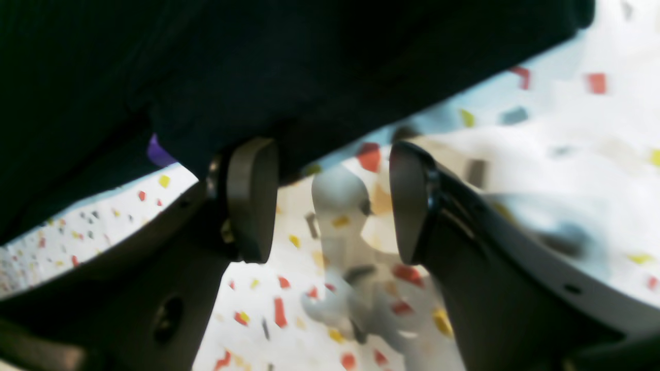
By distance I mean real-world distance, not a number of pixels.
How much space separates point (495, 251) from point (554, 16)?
0.303 feet

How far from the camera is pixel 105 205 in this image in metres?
0.239

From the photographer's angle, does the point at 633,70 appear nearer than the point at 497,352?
No

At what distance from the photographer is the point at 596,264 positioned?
0.353ft

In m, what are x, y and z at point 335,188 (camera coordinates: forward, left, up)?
(0.149, -0.003, -0.002)

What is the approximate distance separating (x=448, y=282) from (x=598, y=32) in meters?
0.103

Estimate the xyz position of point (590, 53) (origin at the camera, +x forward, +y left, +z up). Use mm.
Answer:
(100, -93, 47)

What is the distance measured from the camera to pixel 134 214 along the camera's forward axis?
22.2 centimetres

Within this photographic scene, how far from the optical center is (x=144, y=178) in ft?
0.692

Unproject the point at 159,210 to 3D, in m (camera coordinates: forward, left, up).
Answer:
(0.208, 0.126, -0.018)

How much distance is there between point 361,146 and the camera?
0.432ft

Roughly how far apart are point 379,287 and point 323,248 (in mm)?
36

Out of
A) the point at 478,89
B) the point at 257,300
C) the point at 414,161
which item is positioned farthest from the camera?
the point at 257,300

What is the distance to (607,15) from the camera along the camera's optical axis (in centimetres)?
9.6

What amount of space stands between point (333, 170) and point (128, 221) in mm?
187

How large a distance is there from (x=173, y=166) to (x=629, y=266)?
0.242m

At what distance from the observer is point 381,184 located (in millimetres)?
138

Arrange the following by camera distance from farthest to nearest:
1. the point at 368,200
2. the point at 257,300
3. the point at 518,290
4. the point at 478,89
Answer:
the point at 257,300 → the point at 368,200 → the point at 478,89 → the point at 518,290

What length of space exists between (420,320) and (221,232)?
107 millimetres

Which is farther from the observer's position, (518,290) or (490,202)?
(490,202)

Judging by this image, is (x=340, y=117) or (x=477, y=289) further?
(x=340, y=117)

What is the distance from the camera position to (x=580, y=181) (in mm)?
106

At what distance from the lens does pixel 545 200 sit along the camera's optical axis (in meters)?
0.112
